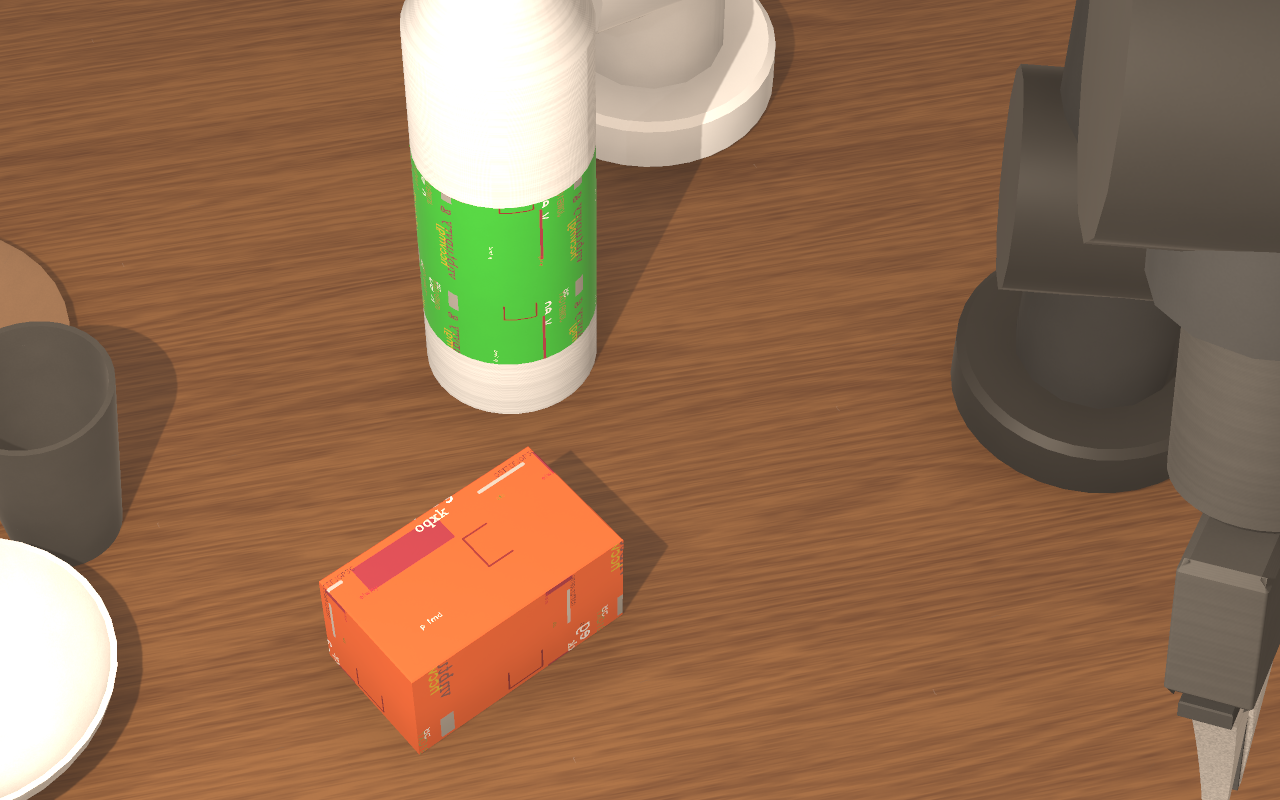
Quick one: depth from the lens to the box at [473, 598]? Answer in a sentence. The camera's distance to the box at [473, 598] comes out to 119 cm.
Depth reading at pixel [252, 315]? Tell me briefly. The picture puts pixel [252, 315] at a depth of 138 cm.
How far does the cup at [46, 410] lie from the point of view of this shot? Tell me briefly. The cup at [46, 410] sits 127 cm from the camera.
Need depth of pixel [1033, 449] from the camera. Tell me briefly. Pixel [1033, 449] has a depth from the camera of 129 cm.
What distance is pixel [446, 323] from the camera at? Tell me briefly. Pixel [446, 323] appears at a camera distance of 130 cm.
